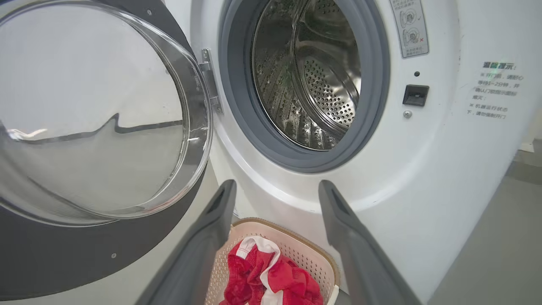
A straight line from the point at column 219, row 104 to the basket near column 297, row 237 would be 13.2 inches long.
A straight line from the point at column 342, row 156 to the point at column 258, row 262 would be 10.3 inches long.
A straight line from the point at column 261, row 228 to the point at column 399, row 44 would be 17.3 inches long.
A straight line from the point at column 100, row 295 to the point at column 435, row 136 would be 29.1 inches long.
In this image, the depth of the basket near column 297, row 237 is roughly 17.4 inches.
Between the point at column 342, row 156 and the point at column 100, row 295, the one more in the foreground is the point at column 342, row 156.
